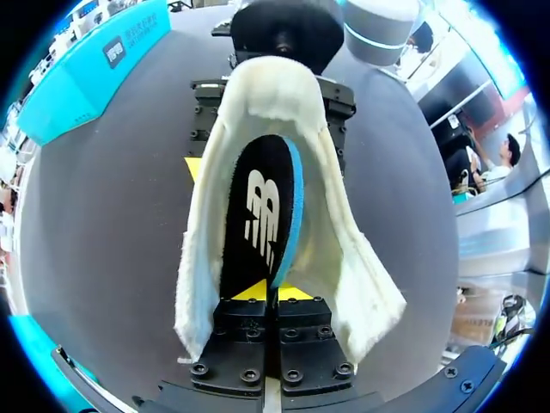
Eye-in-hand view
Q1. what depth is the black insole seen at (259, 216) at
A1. 9.7 centimetres from the camera.

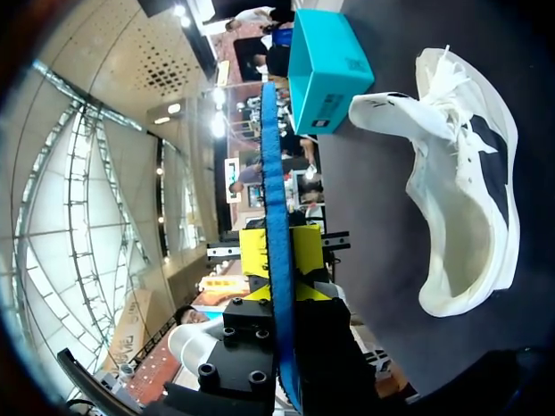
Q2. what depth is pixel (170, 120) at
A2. 498.3 centimetres from the camera.

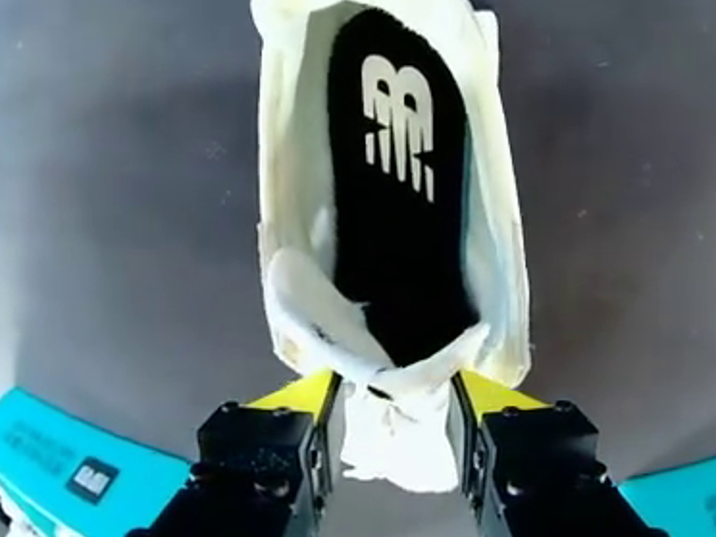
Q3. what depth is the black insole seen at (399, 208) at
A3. 16.9 centimetres from the camera.

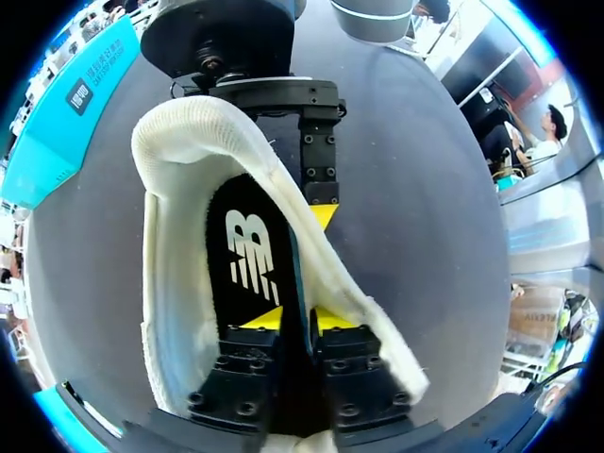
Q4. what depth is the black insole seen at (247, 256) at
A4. 11.6 centimetres from the camera.

